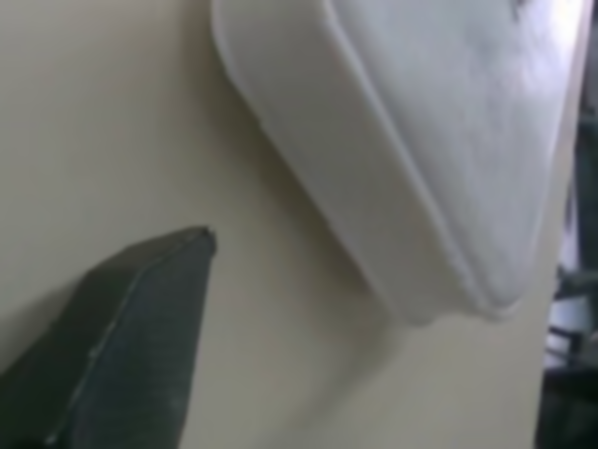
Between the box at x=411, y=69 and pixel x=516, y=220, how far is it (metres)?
Approximately 0.045 m

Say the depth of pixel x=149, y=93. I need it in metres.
Approximately 0.102 m

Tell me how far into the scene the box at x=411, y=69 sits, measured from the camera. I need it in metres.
Approximately 0.098 m

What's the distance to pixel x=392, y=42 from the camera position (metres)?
Approximately 0.094 m

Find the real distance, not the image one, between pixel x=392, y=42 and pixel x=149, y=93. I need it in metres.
Approximately 0.039 m

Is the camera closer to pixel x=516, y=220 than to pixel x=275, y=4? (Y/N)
N

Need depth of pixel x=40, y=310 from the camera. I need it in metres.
Approximately 0.088 m

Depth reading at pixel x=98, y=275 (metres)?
Approximately 0.076 m

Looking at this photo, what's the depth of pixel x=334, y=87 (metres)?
Approximately 0.095 m

